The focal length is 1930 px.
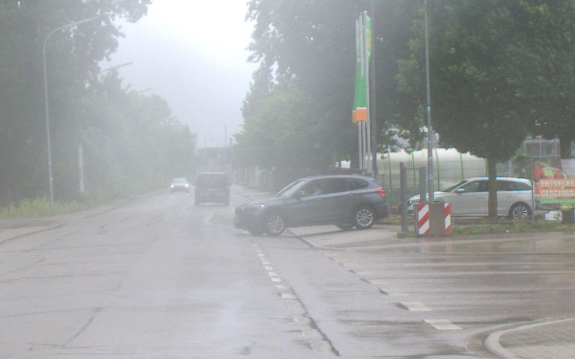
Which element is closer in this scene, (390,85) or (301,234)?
(301,234)

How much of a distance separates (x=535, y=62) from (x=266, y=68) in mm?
26599

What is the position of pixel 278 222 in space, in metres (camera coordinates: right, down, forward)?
(-0.26, 1.18, 53.94)

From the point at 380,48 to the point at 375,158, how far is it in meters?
4.24

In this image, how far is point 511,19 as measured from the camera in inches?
1854

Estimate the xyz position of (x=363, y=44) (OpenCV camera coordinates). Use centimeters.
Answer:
(284, -505, 7241)

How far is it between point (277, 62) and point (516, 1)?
95.8ft

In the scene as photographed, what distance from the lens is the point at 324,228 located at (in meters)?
54.4

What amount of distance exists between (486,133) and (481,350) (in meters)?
41.6

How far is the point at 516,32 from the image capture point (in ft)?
155

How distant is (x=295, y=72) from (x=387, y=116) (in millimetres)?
3935

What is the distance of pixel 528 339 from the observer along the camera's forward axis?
20350 millimetres

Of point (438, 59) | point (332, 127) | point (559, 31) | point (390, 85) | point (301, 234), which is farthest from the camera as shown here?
point (332, 127)

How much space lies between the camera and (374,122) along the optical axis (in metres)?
70.3

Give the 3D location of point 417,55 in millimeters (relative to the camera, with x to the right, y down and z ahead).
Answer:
(4857, -4608, 72135)

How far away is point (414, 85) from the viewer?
236 ft

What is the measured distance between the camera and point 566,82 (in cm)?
4686

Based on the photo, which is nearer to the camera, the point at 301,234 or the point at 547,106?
the point at 547,106

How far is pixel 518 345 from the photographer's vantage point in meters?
19.2

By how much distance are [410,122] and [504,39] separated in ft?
82.4

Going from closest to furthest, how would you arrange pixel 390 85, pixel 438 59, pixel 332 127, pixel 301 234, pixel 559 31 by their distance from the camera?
pixel 559 31 → pixel 301 234 → pixel 438 59 → pixel 390 85 → pixel 332 127

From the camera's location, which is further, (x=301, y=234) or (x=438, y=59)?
(x=438, y=59)

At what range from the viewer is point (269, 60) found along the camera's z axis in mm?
72986
